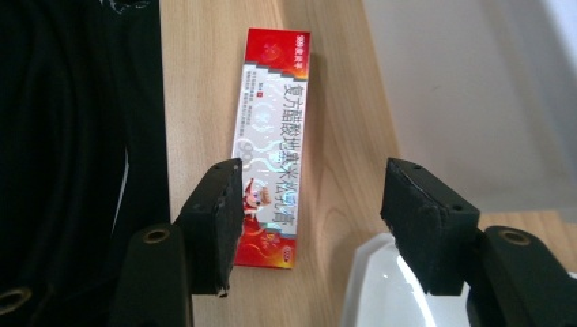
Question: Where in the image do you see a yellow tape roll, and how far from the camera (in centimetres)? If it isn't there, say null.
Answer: null

Question: Tell me how far into the scene the white shallow plastic tray @ [381, 292] sits, measured from the camera. Report lengths in centimetres. Roughly is fine. Reply in plain English. If it isn't there, say null.
Answer: Maybe 17 cm.

